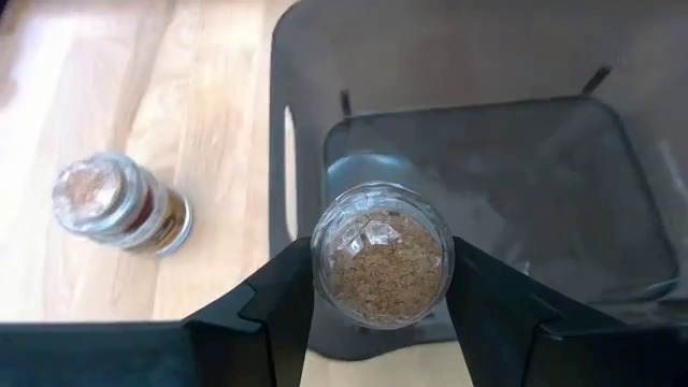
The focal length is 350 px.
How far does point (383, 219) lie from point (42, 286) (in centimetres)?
21.3

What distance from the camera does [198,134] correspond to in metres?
0.222

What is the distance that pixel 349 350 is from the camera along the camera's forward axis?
0.171 meters

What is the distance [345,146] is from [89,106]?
0.589ft

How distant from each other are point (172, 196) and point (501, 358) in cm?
17.2

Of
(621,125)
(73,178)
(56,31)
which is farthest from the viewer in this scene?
(56,31)

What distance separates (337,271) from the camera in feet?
0.296

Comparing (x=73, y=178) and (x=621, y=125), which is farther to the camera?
(x=621, y=125)

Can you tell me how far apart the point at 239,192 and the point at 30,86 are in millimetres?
181

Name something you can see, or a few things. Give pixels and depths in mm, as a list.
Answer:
- round jar (383,253): 87 mm

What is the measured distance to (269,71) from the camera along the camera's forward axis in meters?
0.235

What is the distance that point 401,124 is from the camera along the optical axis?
211 millimetres

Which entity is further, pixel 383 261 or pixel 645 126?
pixel 645 126

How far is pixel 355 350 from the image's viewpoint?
171mm

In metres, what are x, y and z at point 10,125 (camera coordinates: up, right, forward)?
(0.048, -0.228, 0.233)

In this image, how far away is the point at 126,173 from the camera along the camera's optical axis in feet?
0.509

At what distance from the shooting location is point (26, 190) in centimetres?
21.5

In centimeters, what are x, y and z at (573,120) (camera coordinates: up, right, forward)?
(4.5, 13.4, 20.5)
